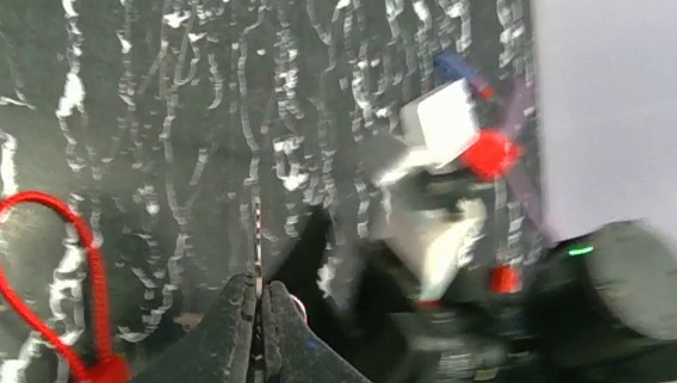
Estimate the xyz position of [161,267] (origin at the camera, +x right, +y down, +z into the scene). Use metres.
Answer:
(-0.113, 0.048, 0.377)

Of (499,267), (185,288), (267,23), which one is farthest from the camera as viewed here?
(499,267)

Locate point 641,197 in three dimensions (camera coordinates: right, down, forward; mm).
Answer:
(402, 9, 861)

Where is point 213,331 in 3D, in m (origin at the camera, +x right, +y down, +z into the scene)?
(-0.022, 0.024, 0.103)

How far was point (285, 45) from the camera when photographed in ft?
1.623

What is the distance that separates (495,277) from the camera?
0.731m

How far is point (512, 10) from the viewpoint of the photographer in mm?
881

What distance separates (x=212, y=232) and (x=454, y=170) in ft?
0.661

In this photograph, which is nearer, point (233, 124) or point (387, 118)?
point (233, 124)

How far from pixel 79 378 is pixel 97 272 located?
59 mm

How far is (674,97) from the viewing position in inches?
33.47

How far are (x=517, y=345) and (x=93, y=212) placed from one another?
24.5 centimetres

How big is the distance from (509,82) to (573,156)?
16.4 centimetres

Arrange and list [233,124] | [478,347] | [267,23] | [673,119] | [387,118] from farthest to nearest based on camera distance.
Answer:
1. [673,119]
2. [387,118]
3. [267,23]
4. [233,124]
5. [478,347]

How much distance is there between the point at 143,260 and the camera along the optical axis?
36.6 cm

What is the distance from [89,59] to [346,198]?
256 millimetres

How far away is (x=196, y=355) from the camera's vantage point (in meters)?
0.091

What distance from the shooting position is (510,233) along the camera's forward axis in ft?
2.623

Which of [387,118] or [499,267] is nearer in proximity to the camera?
[387,118]

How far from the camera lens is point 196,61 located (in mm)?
420

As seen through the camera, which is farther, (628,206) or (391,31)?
(628,206)

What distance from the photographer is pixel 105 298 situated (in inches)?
13.43

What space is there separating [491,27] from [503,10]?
5.7cm
